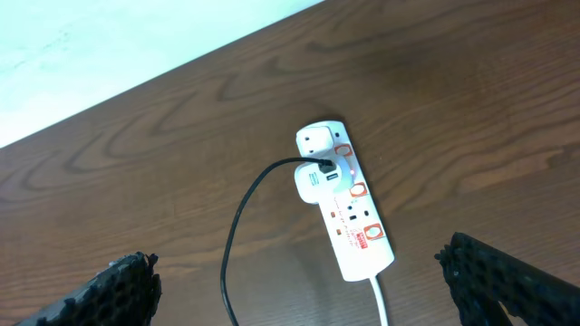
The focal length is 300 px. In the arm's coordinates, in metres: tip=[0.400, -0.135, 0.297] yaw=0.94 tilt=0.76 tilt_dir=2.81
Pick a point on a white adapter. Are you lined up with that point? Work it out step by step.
White adapter: pixel (333, 186)
Spot straight below the gripper: (349, 255)
Gap right in the picture ≈ -0.012 m
Gap up in the picture ≈ 0.078 m
Picture right, in the arm's axes = (cos(yaw), sin(yaw)) = (cos(0.94), sin(0.94)) = (0.590, 0.808)
Picture up, in the arm's axes = (-sin(yaw), cos(yaw)) = (-0.808, 0.590)
Move = gap right × picture right + gap up × picture up = -0.012 × (0.590, 0.808) + 0.078 × (-0.808, 0.590) = (-0.070, 0.036) m
Goal = tip + move = (0.400, -0.135) + (-0.070, 0.036) = (0.330, -0.099) m
Distance to move = √((-0.070)² + 0.036²) = 0.079 m
Lined up (within 0.02 m)? 0.079 ≥ 0.02, so no
